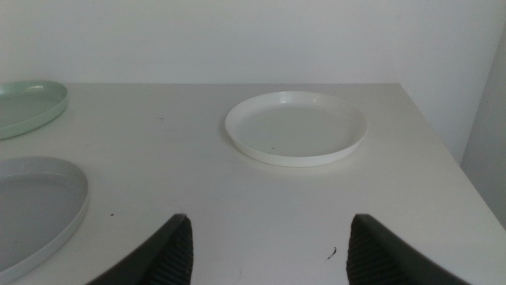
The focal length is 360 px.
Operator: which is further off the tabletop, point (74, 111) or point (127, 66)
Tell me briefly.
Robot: It's point (127, 66).
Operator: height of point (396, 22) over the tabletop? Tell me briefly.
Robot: It's 10.2 cm up.
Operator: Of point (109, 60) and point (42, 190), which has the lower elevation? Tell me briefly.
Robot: Point (42, 190) is lower.
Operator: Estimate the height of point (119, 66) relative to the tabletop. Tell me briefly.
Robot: It's 3.2 cm up.
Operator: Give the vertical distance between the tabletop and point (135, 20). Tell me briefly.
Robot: It's 11.0 cm up.
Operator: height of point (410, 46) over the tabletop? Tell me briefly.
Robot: Its height is 6.4 cm.
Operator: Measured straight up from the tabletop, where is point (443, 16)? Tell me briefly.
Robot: It's 11.0 cm up.
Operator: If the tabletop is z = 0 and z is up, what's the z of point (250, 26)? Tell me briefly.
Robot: It's 9.9 cm up.
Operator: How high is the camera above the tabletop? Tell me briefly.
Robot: It's 23.7 cm up.
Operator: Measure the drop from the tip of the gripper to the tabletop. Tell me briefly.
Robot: The drop is 14.9 cm.
